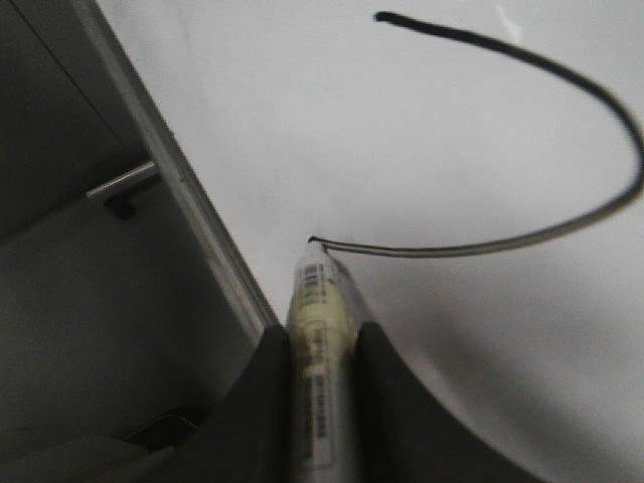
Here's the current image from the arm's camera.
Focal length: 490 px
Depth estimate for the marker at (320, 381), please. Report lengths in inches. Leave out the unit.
3.6

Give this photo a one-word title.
Drawing

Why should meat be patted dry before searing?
Removing surface moisture helps the meat brown instead of steam.

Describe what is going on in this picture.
A pen-like object held at the bottom of the view has its tip at the end of a dark curved line on a white surface. The surface's edge runs diagonally down the left side, with a dim grey area beyond it. The picture is a bit dark and blurry.

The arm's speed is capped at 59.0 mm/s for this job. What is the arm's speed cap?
59.0 mm/s

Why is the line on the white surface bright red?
The line isn't red; it is black or very dark.

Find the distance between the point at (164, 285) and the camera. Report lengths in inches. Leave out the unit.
47.4

